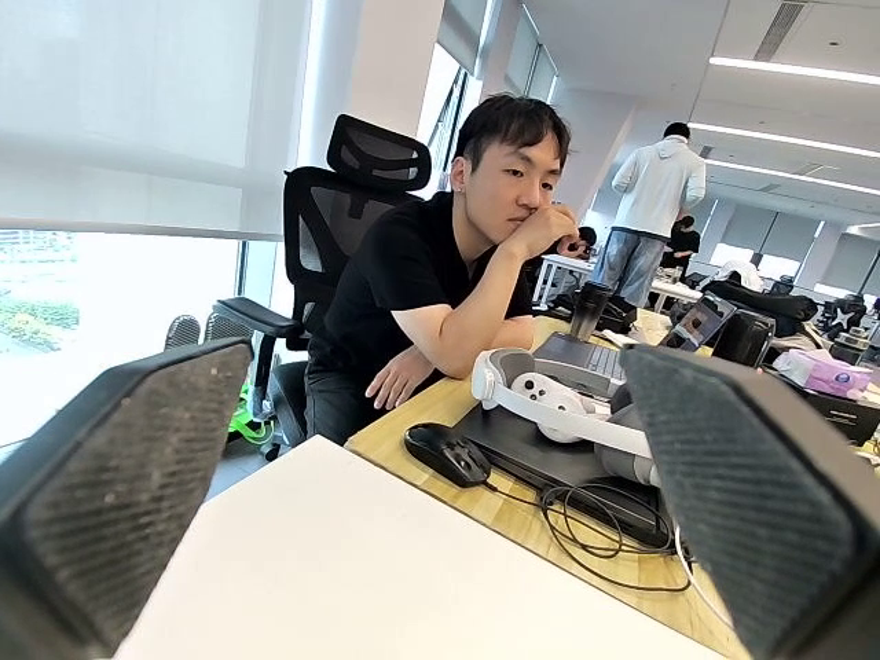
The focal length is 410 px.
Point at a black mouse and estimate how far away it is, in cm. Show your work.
Location: (444, 450)
Endpoints: (410, 428), (487, 479)
Span in pixels = √((487 - 410)² + (479 - 428)²) = 92 px
True span ≈ 10.5 cm
Depth = focal length × true span / span in pixels = 410 × 10.5 / 92 = 46.8 cm
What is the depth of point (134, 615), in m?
0.06
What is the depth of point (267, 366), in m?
0.99
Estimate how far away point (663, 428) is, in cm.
7.3
